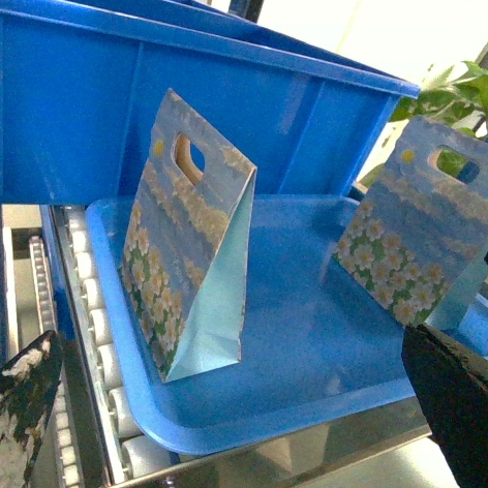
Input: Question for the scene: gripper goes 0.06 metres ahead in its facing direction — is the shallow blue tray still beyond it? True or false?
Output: true
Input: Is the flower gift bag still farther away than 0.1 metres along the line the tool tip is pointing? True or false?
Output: true
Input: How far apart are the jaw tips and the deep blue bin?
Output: 0.304 metres
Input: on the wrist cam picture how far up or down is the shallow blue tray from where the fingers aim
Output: down 0.131 metres
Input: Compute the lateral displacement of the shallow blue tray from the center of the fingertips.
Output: right 0.058 metres
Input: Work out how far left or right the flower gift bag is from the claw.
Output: left 0.026 metres
